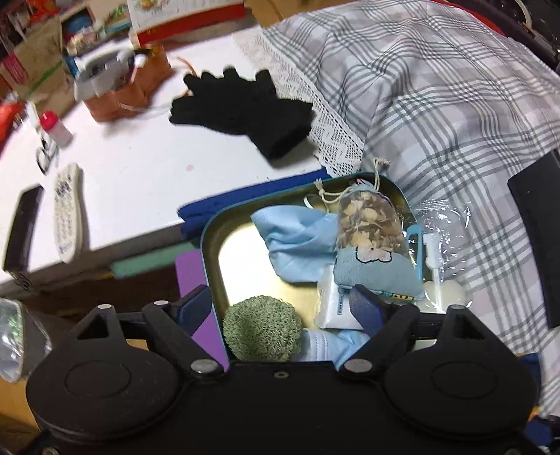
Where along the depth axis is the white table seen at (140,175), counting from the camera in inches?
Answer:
12.1 inches
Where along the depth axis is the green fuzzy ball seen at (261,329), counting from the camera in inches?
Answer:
7.0 inches
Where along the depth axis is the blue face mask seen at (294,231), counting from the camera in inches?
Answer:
8.2 inches
